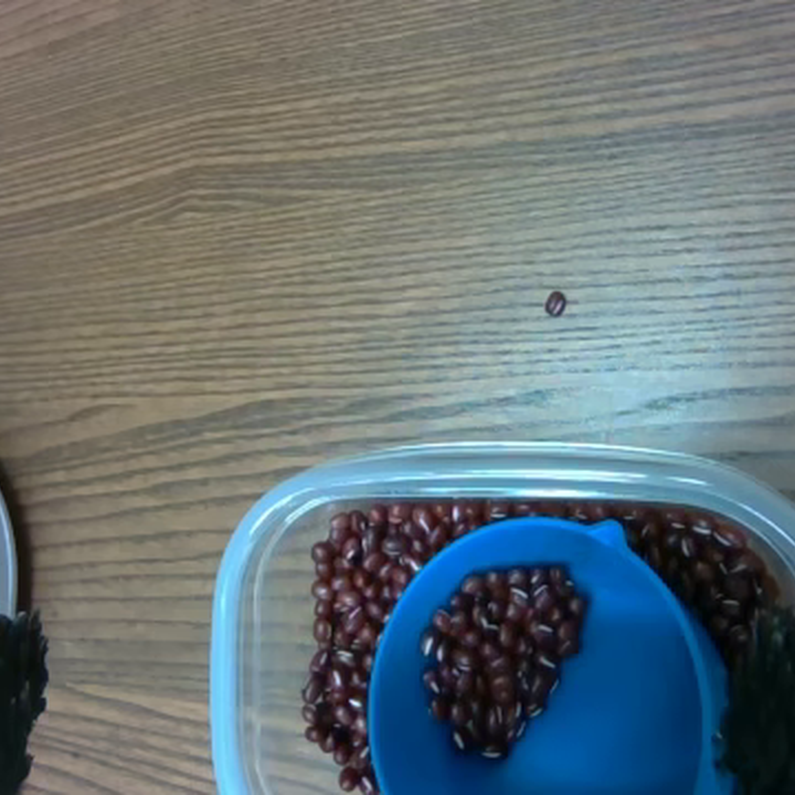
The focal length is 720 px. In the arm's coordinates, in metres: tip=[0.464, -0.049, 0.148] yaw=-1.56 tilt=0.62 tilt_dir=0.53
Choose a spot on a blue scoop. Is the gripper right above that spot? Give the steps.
Blue scoop: pixel (619, 738)
Going straight down, the gripper lands at: (527, 558)
Error right in the picture ≈ 0.023 m
Error up in the picture ≈ -0.048 m
Picture right, in the arm's axes = (cos(yaw), sin(yaw)) = (cos(-1.56), sin(-1.56)) = (0.011, -1.000)
Picture up, in the arm's axes = (-sin(yaw), cos(yaw)) = (1.000, 0.011)
Move = error right × picture right + error up × picture up = 0.023 × (0.011, -1.000) + (-0.048) × (1.000, 0.011) = (-0.048, -0.024) m
New position = tip + move = (0.464, -0.049) + (-0.048, -0.024) = (0.416, -0.073) m
Length of the move = √((-0.048)² + (-0.024)²) = 0.054 m
Lined up (within 0.02 m)? 0.054 ≥ 0.02, so no
